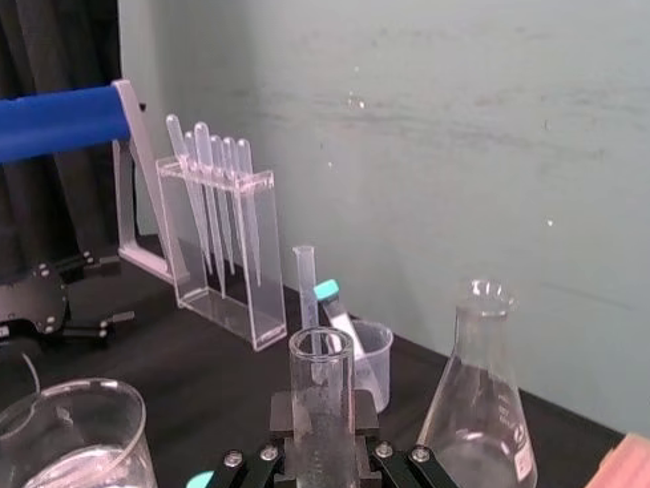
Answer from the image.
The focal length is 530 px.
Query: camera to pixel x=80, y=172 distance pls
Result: 92 centimetres
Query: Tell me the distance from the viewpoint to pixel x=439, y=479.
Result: 14 centimetres
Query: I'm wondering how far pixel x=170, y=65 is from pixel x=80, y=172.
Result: 45 centimetres
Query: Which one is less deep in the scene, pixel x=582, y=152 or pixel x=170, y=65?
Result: pixel x=582, y=152
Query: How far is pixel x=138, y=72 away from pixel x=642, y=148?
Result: 122 centimetres
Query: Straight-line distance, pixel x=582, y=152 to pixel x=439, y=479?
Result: 59 centimetres
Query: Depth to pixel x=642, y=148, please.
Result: 59 centimetres
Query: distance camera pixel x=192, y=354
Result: 56 centimetres
